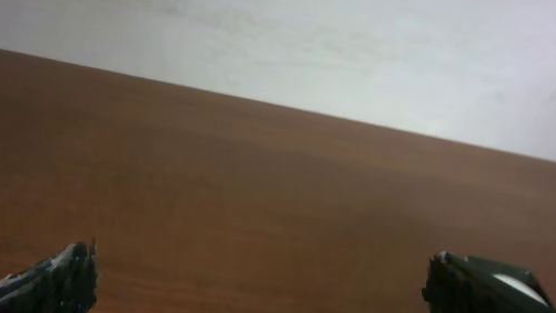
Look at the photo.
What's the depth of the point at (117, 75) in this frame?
59 centimeters.
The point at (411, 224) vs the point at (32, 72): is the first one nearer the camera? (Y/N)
Y.
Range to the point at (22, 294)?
7 centimeters.
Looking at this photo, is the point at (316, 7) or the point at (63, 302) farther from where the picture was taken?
The point at (316, 7).
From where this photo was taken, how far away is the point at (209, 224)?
35 centimeters.
